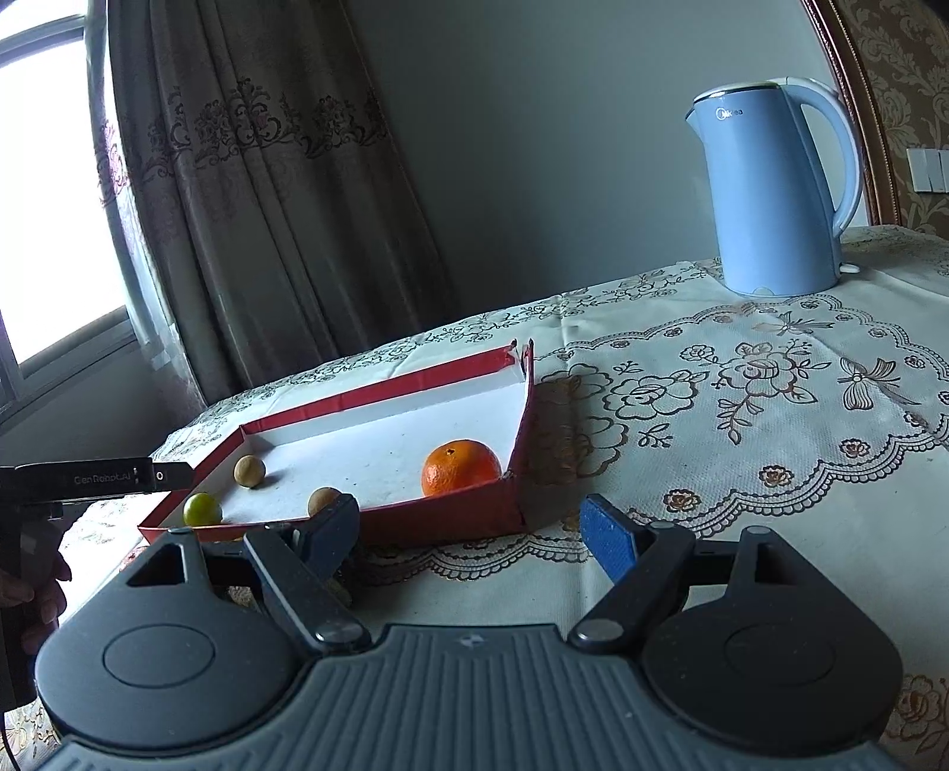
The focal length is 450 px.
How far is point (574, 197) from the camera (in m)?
1.05
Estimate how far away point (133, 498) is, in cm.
45.2
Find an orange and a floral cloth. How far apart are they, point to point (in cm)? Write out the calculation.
Orange: pixel (459, 464), depth ≈ 23.1 cm
Floral cloth: pixel (713, 410), depth ≈ 24.8 cm
Offset in the image plane ≈ 15.9 cm
Depth offset = 24.8 - 23.1 = 1.7 cm
Straight-line distance = √(offset in the image plane² + depth offset²) = √(15.9² + 1.7²) = 16.0 cm
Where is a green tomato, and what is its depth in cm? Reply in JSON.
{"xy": [202, 509], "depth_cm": 29.9}
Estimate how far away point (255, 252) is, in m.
0.89
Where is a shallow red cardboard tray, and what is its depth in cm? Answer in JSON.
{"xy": [479, 512], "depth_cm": 21.5}
